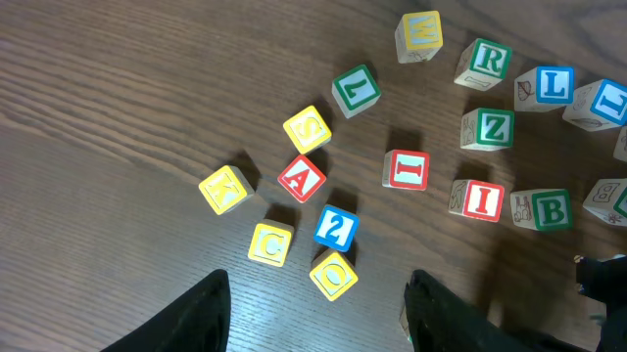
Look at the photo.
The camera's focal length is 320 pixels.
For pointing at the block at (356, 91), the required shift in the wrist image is up.
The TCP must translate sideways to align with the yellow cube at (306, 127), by 0.3 inches to the left.
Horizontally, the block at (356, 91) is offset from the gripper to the right.
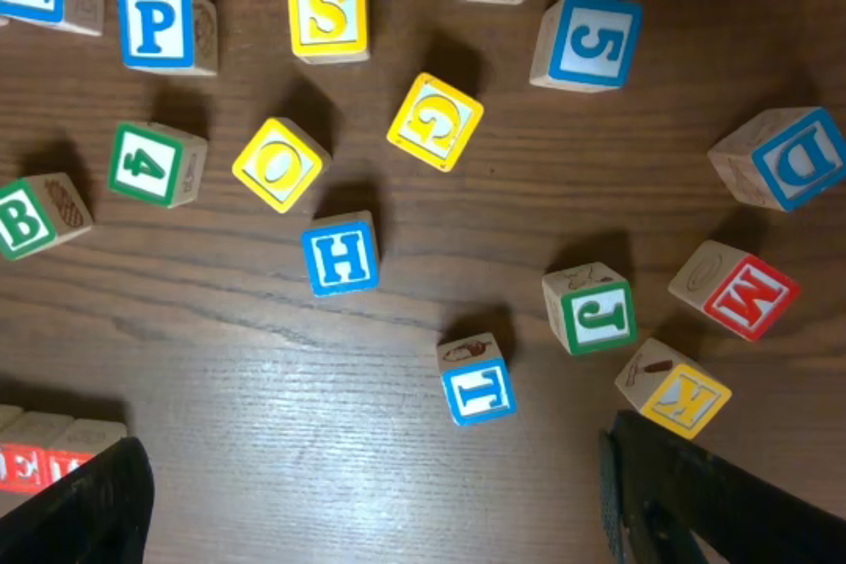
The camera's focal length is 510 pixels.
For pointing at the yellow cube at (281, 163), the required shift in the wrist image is up.
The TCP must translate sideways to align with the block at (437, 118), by 1.2 inches to the right.
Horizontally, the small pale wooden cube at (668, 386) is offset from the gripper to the right.
